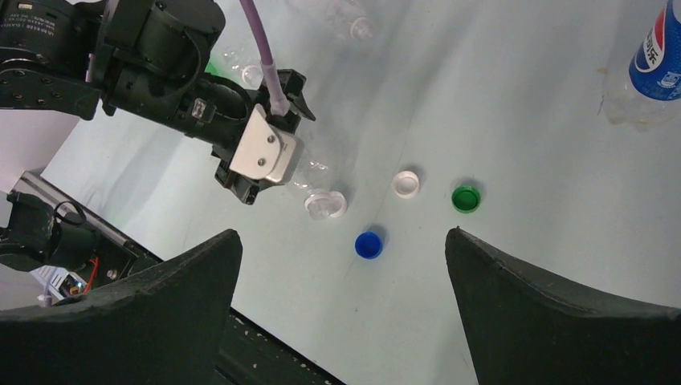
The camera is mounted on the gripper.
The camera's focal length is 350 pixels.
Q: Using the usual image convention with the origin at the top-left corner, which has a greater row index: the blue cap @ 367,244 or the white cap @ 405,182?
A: the blue cap
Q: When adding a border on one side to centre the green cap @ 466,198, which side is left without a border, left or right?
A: left
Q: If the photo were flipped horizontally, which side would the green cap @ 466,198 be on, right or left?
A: left
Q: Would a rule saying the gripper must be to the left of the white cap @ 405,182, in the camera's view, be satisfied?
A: yes
